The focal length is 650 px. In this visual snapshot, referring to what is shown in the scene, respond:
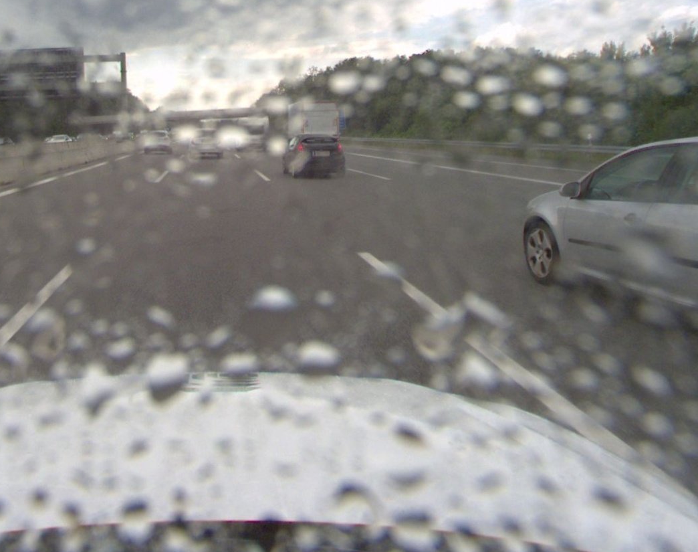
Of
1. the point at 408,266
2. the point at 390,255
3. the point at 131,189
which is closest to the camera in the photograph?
the point at 408,266

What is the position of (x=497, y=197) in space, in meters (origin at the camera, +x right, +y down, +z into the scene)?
(3.16, -1.80, 15.58)

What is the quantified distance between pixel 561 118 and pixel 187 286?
52.1 meters

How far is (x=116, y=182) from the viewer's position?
745 inches

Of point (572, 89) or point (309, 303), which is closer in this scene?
point (309, 303)

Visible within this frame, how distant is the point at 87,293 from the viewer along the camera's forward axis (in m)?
5.96

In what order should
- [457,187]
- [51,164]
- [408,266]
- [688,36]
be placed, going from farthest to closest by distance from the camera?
[688,36], [51,164], [457,187], [408,266]

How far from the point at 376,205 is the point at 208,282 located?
24.6 feet

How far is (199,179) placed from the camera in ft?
65.4

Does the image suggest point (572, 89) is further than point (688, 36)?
No

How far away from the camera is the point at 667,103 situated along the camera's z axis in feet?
156

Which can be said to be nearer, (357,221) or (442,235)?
(442,235)

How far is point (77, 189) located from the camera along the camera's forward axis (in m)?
16.6

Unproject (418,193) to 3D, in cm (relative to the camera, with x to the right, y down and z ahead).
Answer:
(156, -196, 1634)

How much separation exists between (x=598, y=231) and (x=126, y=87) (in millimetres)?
65161

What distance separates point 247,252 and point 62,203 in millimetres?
7138

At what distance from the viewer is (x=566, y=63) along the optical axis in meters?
53.2

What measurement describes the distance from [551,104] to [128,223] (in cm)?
4849

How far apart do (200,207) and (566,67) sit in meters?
46.5

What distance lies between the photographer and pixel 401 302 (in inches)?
246

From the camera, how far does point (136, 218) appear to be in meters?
11.1

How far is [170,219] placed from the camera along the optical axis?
1086 cm

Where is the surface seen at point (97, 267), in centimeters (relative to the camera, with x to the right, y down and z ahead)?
(-283, -3, 706)
